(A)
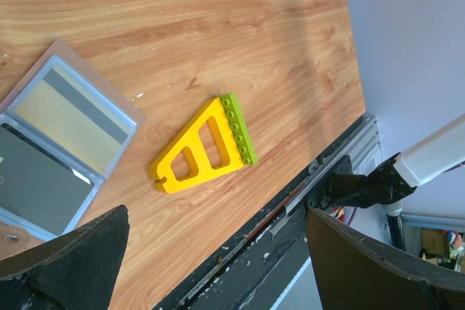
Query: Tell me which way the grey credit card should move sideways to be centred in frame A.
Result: Right.
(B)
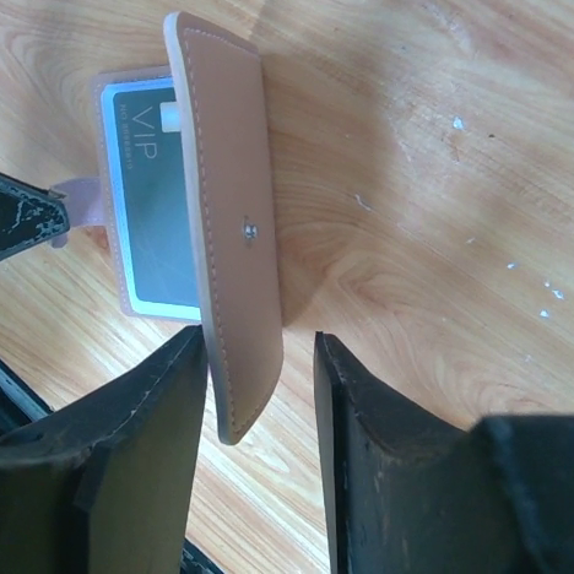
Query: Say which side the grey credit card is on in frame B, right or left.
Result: Left.
